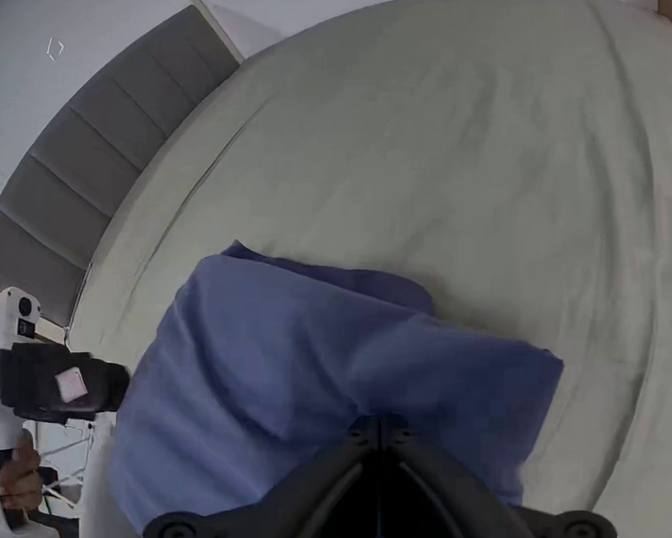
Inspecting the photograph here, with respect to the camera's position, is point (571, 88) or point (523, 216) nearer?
point (523, 216)

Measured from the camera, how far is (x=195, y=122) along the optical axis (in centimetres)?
64.3

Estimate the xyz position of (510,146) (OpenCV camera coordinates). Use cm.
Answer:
(11.4, -8.7, 16.2)

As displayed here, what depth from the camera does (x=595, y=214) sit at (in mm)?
114

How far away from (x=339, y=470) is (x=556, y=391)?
3.77 inches

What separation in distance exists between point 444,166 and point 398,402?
0.150 metres

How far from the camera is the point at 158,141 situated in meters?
0.757

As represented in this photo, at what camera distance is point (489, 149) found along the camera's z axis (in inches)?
6.63

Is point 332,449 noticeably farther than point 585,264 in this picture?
No

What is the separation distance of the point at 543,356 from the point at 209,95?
1110 millimetres

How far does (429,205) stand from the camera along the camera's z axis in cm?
16.7

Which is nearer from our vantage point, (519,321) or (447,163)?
(519,321)

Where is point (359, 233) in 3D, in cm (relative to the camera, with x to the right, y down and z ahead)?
(1.5, -2.3, 18.1)

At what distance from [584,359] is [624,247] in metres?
0.068

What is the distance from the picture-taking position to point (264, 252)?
216 millimetres

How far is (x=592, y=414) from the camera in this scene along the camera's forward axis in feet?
0.248

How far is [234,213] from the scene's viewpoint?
0.270 m

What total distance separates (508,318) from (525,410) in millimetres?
43

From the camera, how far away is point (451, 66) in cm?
24.9

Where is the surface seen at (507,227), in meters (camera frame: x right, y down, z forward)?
(0.091, -0.025, 0.136)

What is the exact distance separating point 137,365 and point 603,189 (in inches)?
16.14

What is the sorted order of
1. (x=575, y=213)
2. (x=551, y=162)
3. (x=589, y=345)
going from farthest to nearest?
1. (x=551, y=162)
2. (x=575, y=213)
3. (x=589, y=345)

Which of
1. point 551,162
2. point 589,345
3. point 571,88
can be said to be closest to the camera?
point 589,345
